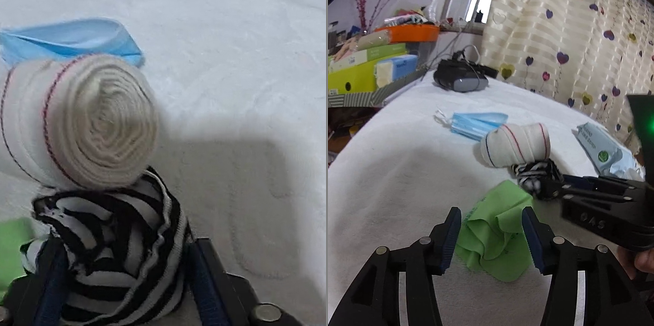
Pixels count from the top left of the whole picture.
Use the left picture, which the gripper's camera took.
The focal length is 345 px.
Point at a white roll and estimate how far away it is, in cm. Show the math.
Position in the image: (84, 128)
Endpoints: (63, 59), (73, 189)
Size in the image = sqrt((73 - 63)**2 + (189 - 59)**2) = 130 px
True size ~ 4.0 cm
Depth = focal length * true size / size in the image = 345 * 4.0 / 130 = 10.6 cm
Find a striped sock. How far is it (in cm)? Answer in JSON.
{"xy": [122, 256], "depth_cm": 10.3}
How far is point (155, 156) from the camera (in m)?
0.16
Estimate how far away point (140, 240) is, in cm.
10.5
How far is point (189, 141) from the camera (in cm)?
16.0
